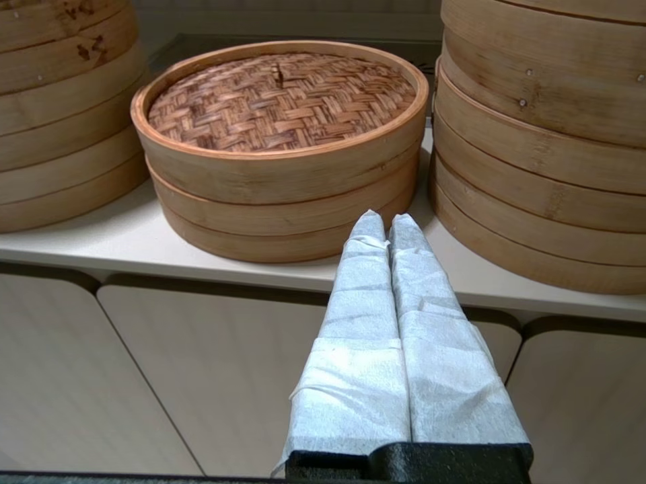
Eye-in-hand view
(1) hey which is further back, the bamboo steamer lid at (280,100) or the point at (585,444)
Answer in JSON.
Solution: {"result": "point at (585,444)"}
(2) Depth to the point at (558,66), please. I need it in centimetres. A rough figure will do. Answer in JSON.
Solution: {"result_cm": 25}
(3) Is the point at (139,419) farther from the camera than the point at (538,146)? Answer in JSON.
Solution: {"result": true}
